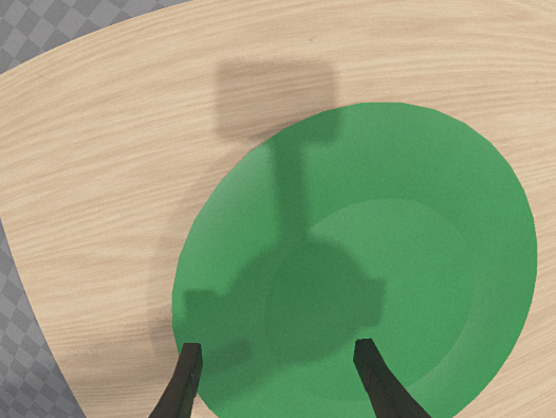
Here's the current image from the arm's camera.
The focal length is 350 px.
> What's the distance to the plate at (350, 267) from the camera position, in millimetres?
197 mm.
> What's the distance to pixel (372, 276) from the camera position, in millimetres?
199 mm.
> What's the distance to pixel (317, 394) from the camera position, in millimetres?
212 mm.
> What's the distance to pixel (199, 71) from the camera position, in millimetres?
175 mm.
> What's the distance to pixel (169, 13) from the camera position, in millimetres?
167 mm.
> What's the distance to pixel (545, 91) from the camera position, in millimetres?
192 mm.
